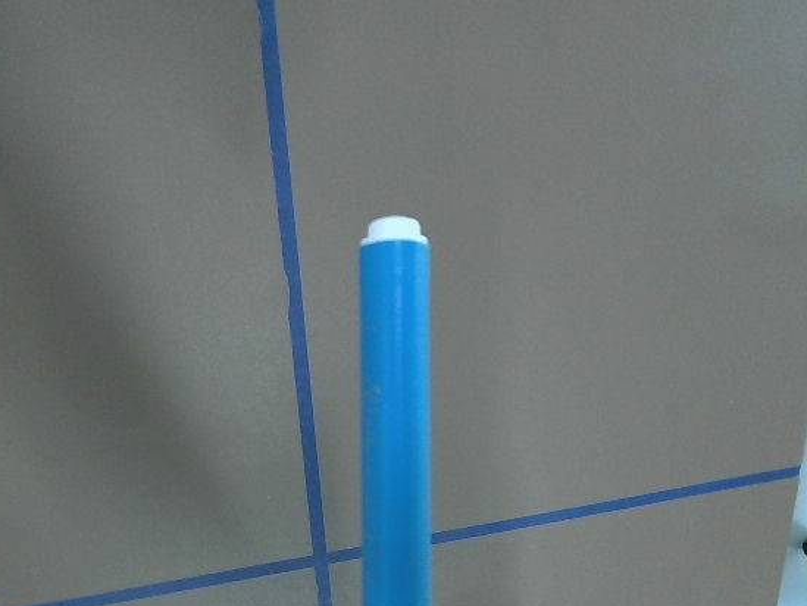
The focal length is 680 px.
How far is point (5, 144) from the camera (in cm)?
37.4
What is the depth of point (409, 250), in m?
0.145
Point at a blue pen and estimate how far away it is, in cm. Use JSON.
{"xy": [394, 249], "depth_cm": 14.5}
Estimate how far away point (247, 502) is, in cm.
47.7
